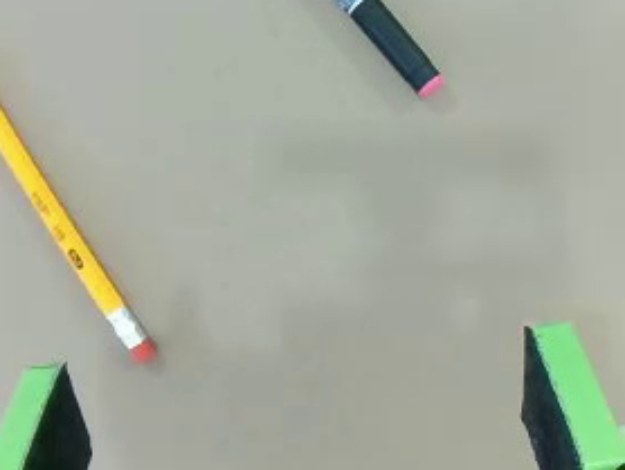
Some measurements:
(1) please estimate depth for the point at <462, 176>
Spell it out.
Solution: Twenty-four centimetres
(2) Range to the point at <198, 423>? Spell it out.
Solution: Twenty-six centimetres
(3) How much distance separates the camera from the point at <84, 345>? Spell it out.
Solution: Twenty-six centimetres
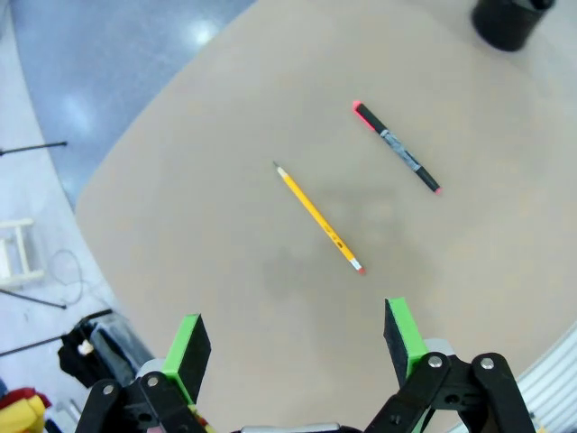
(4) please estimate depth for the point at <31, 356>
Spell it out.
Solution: One hundred eighty-seven centimetres
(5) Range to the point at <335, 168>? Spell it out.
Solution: Thirty-six centimetres
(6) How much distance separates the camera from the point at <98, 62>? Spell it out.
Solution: One hundred sixty-four centimetres
